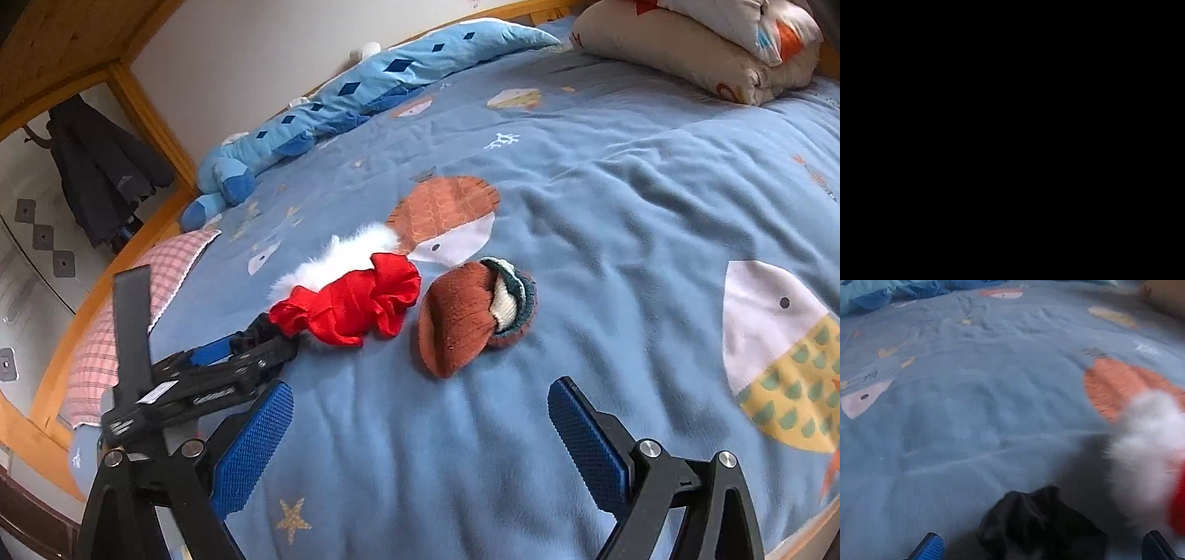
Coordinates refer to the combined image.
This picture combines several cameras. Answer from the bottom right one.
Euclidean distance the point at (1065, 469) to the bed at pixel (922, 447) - 11cm.
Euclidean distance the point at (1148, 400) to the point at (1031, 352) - 21cm.
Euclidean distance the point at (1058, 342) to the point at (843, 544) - 36cm.
